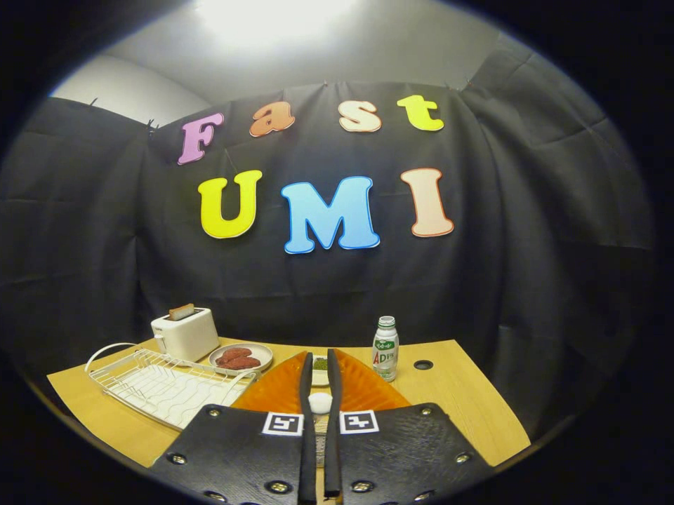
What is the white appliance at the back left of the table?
It's a toaster with a slice of bread sticking out of the top.
please estimate depth for the white dish rack near (166,383)
37.8 cm
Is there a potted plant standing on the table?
No, there isn't.
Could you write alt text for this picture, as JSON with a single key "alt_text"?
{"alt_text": "Wide-angle view from a gripper facing a wooden table of kitchen items, with colorful letters on a black curtain behind it."}
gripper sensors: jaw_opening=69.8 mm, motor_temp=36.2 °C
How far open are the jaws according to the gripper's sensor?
The sensor reports a jaw opening of 69.8 mm.
